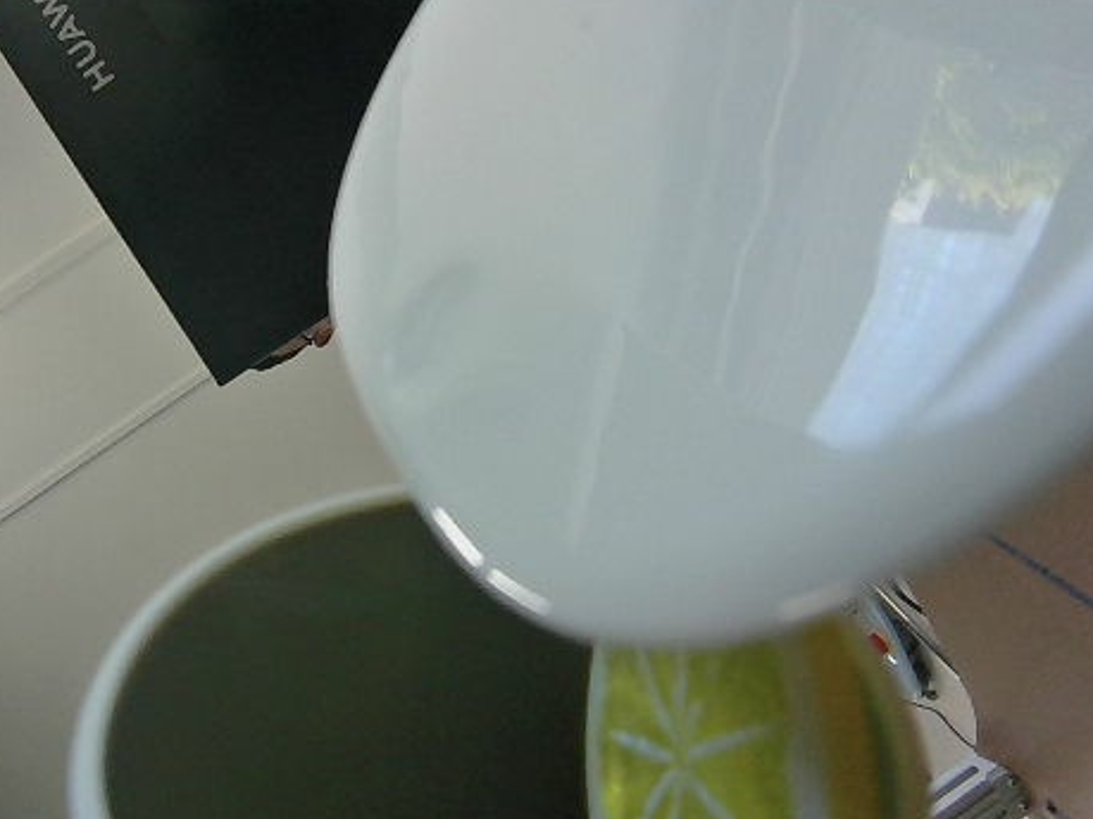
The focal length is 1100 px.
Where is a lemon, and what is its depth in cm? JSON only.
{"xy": [760, 751], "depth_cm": 13.0}
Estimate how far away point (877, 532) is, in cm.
7.4
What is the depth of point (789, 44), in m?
0.091
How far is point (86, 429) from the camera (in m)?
2.683
